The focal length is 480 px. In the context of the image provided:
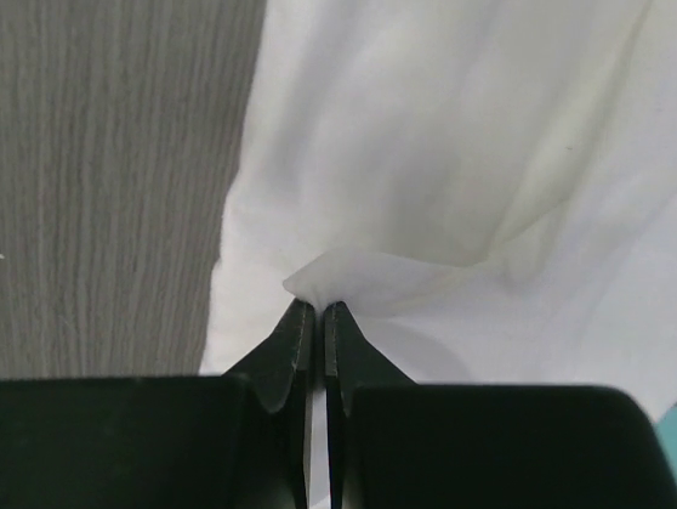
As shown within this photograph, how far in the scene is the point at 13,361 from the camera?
0.710 ft

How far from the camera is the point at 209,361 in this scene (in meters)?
0.21

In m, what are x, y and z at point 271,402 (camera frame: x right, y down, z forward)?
(-0.010, 0.022, 0.069)

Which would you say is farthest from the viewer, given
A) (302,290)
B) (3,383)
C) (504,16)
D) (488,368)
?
(488,368)

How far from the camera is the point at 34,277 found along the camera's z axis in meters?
0.19

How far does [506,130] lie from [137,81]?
120 millimetres

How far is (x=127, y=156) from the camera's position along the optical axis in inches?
6.43

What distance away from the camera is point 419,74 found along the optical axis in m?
0.14

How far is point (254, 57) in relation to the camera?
14.7 cm

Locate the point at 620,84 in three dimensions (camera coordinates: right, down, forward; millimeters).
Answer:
(86, -52, 144)

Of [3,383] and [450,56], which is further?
[450,56]

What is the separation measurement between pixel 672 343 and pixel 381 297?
127mm

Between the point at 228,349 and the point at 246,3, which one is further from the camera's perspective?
the point at 228,349

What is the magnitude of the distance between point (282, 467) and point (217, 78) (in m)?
0.12

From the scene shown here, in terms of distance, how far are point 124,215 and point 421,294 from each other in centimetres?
11.5

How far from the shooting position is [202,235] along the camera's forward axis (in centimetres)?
18.1

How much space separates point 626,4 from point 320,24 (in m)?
0.09

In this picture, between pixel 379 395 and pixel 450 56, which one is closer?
pixel 379 395

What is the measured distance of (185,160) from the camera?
16.5cm

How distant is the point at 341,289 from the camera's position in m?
0.17

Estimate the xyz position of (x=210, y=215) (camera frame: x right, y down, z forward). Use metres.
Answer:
(-0.048, -0.014, 0.177)

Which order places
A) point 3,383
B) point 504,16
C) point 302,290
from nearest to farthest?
point 3,383, point 504,16, point 302,290

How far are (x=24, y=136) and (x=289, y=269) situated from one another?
102mm
